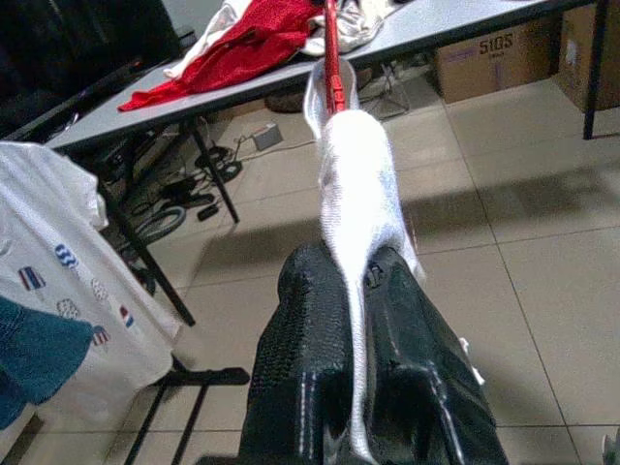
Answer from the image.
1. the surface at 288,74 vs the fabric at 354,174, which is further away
The surface at 288,74.
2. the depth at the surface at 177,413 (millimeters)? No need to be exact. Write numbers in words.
One thousand forty-seven millimetres.
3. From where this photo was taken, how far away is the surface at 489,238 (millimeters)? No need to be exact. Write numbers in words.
One thousand two hundred thirty-six millimetres.
